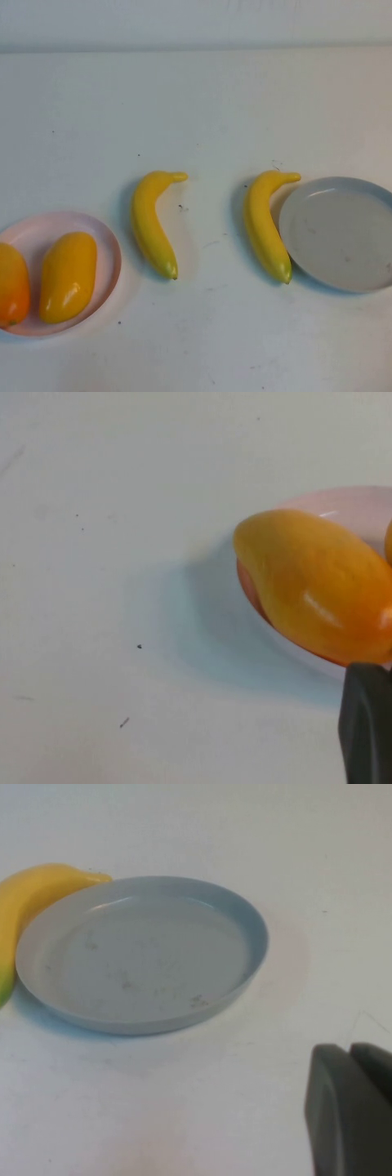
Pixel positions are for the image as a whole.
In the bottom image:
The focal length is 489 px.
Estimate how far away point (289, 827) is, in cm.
54.5
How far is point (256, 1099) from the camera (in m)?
0.27
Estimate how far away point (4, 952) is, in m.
0.35
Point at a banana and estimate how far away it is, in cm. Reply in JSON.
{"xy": [6, 923], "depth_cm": 36.9}
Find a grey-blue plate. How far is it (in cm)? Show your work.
Location: (145, 951)
Opposite edges: (17, 969), (267, 942)
Size in pixels = √((267 - 17)² + (969 - 942)²) = 251 px
Actual size ≈ 17.9 cm
Depth = focal length × actual size / size in pixels = 489 × 17.9 / 251 = 34.9 cm
